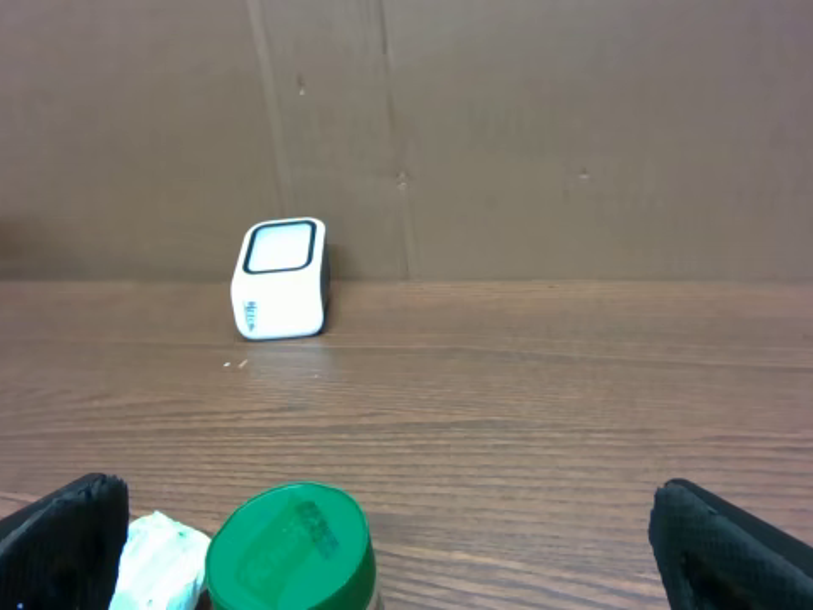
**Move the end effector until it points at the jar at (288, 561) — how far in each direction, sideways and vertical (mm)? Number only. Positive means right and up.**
[-40, -107]

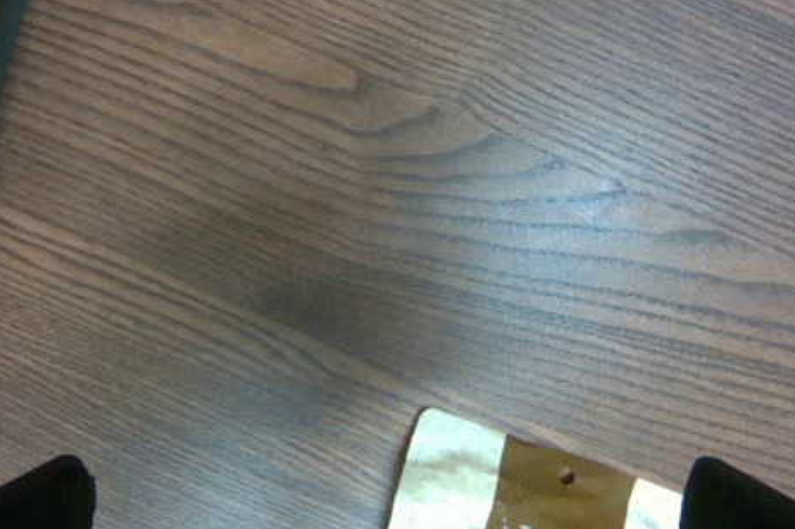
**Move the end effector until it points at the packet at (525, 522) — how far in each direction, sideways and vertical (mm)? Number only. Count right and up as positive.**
[69, -142]

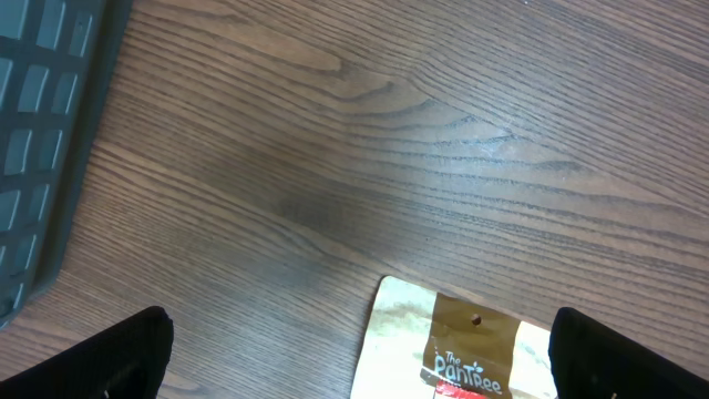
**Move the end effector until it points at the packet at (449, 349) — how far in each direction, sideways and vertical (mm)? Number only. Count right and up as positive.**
[69, -142]

